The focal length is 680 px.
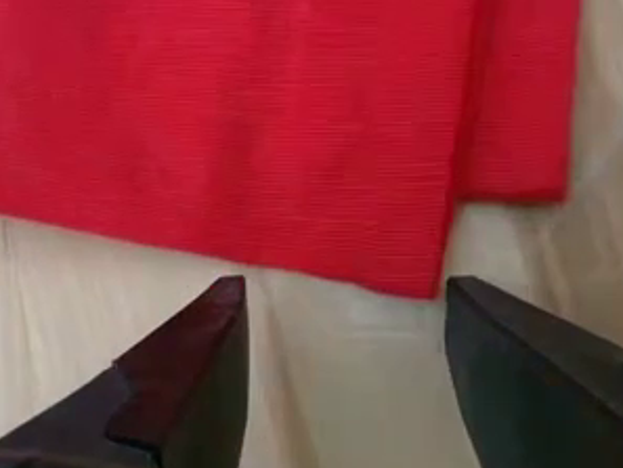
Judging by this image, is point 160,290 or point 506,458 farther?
point 160,290

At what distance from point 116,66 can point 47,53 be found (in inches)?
0.62

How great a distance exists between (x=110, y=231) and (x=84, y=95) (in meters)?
0.03

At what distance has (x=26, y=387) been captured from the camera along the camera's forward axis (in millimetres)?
131

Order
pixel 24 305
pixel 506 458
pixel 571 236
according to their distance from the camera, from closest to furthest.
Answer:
pixel 506 458
pixel 571 236
pixel 24 305

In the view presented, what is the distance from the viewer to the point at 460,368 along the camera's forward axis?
3.94 inches

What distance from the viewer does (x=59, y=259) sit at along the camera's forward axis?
13.1cm

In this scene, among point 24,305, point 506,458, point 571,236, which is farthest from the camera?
point 24,305

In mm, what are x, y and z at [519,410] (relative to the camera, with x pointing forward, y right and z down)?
(82, 24, 21)

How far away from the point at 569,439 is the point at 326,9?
0.08 meters

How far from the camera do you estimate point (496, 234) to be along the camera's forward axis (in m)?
0.11

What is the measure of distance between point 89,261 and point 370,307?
5.5 centimetres

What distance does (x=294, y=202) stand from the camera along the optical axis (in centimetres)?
11.8

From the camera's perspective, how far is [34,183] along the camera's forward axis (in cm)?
13.1

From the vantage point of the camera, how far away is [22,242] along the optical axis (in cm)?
13.4

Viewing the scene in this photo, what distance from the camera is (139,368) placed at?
0.07 metres

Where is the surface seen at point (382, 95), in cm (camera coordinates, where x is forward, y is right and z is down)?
(11.6, 1.2, -2.4)

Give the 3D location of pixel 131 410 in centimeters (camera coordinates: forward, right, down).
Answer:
(6.4, -1.7, 1.6)

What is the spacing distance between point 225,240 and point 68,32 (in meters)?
0.05

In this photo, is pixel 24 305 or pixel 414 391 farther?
pixel 24 305

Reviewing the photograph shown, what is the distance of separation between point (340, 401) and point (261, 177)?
0.04m

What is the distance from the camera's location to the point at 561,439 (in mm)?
72
